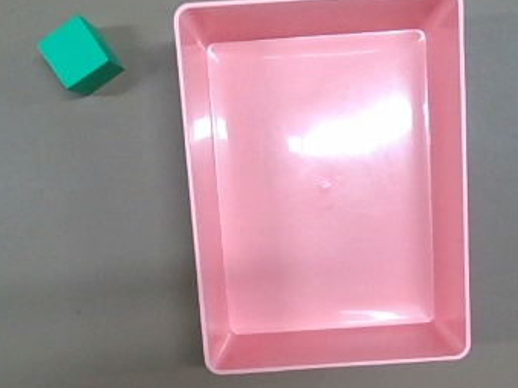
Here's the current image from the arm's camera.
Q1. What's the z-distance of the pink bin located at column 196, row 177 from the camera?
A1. 20.6 inches

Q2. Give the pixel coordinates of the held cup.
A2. no held cup visible

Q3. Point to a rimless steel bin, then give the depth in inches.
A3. rimless steel bin not found

